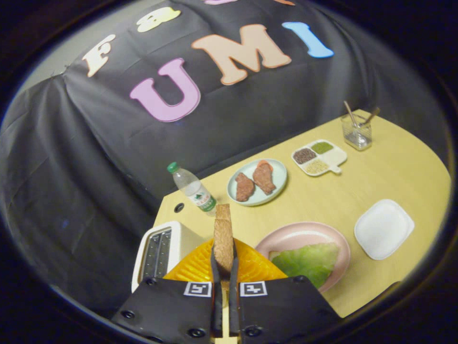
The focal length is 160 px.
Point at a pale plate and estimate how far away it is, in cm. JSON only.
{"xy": [260, 198], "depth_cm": 44.3}
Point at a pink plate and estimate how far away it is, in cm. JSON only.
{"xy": [300, 234], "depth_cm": 28.8}
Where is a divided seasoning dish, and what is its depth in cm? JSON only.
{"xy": [317, 156], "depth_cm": 43.8}
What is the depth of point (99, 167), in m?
0.657
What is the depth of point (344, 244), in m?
0.210
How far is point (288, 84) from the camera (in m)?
0.563
